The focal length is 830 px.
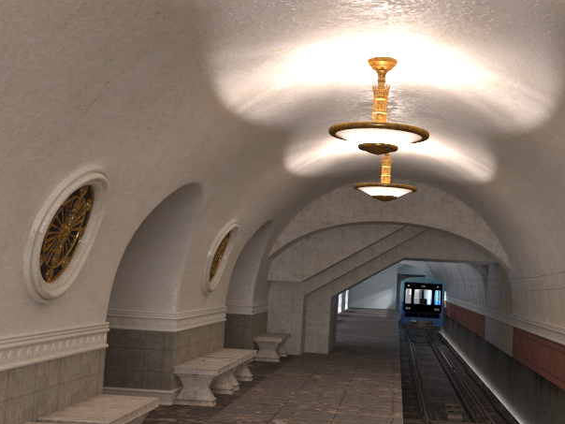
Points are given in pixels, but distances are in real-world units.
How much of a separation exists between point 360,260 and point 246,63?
12.2 meters

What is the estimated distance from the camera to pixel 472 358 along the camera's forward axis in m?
27.8

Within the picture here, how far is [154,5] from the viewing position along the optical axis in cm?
564

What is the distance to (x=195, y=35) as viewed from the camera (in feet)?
21.1

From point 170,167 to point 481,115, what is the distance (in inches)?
143

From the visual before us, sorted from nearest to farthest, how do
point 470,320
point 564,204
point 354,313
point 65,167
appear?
point 65,167
point 564,204
point 470,320
point 354,313

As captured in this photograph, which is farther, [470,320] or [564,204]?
[470,320]

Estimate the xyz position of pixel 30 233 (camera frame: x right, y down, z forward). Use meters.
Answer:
(-1.93, 0.17, 6.59)

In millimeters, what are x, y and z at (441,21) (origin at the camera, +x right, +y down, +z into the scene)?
(1323, -1586, 6795)

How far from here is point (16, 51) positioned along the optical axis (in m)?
5.03

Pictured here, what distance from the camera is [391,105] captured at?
34.0 ft

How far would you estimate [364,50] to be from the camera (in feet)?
26.0

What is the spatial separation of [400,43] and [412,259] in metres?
14.3

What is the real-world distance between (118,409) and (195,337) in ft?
15.7

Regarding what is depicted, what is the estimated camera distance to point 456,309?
35255 mm

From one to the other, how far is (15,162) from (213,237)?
6.62 metres

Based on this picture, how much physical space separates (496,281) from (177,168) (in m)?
14.3

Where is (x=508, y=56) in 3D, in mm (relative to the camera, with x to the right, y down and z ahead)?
(1965, -1354, 7082)

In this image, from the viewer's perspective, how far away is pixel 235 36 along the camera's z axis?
22.4 feet

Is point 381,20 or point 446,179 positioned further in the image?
point 446,179

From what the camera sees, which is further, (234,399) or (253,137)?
(234,399)

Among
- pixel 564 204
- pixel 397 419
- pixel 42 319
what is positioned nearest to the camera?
pixel 42 319

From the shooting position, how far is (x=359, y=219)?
17.7 metres
